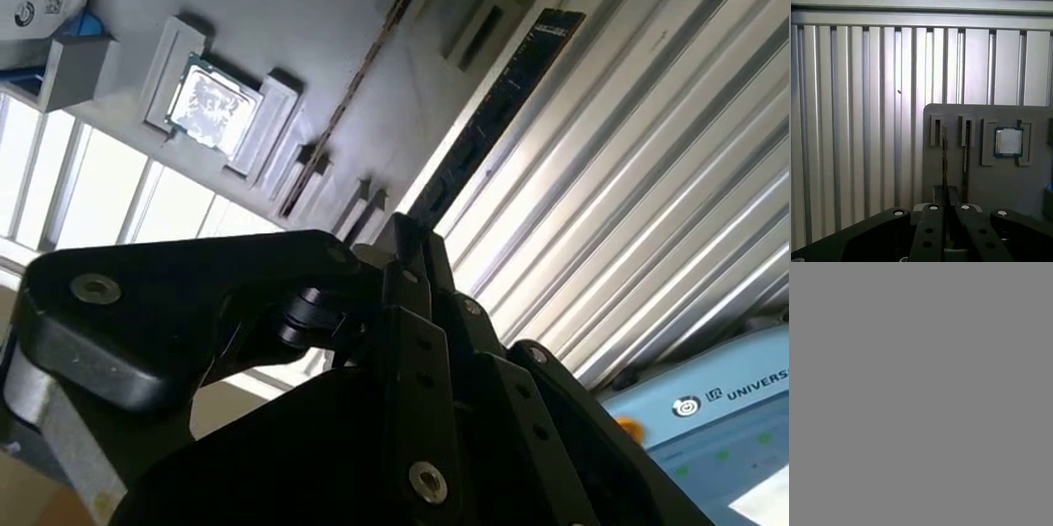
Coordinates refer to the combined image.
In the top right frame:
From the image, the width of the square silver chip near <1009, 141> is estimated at 3.5 centimetres.
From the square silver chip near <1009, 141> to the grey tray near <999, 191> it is 6.8 centimetres.
